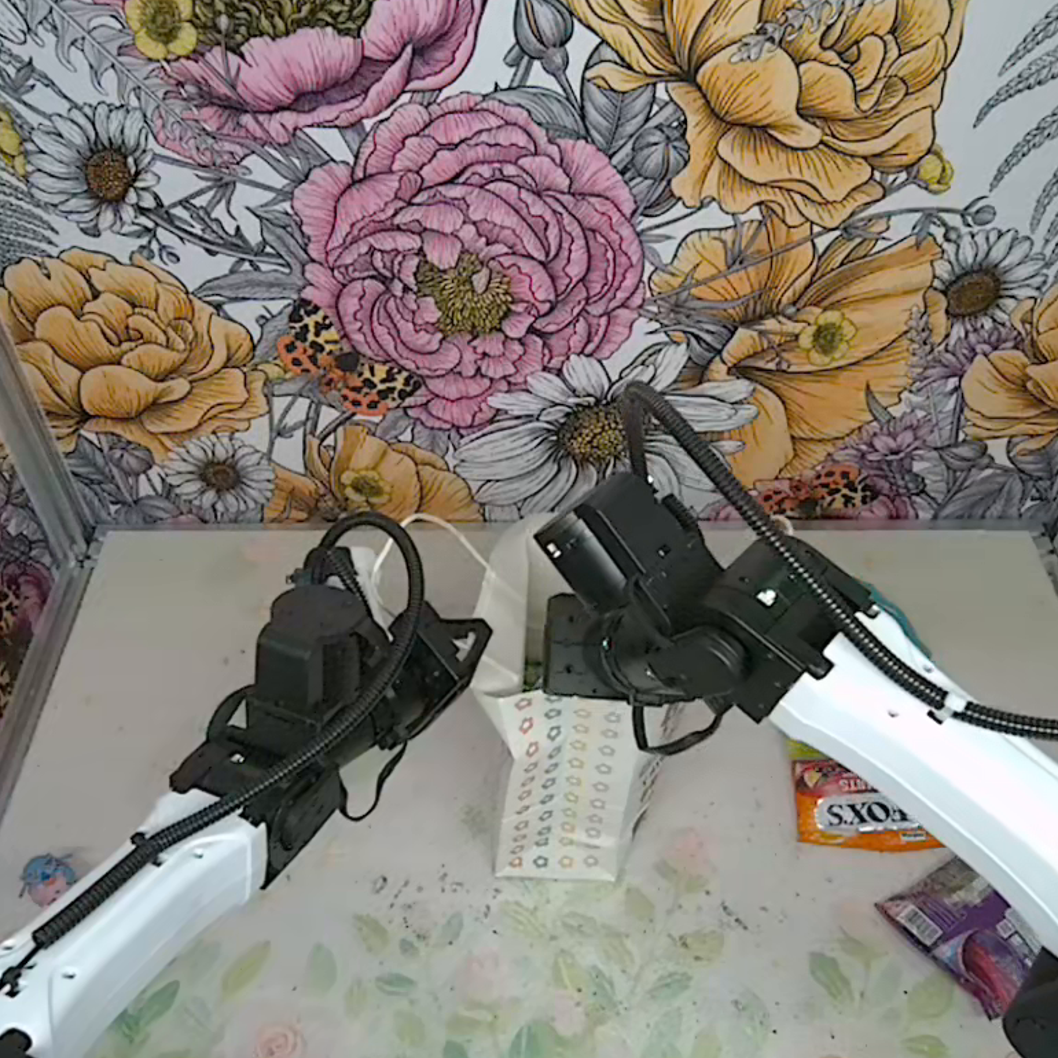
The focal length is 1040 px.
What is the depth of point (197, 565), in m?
1.251
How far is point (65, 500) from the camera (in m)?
1.213
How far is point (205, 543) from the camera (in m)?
1.249
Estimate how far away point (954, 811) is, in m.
0.482
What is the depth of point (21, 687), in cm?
115.3
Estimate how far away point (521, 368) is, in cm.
110.6
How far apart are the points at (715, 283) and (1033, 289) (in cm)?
31.8
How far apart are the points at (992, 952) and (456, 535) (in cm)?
56.9
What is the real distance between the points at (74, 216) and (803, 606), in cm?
82.1
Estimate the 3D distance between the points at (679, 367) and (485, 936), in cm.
61.2
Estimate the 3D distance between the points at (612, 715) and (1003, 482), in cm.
71.7
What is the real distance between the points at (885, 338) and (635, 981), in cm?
69.5
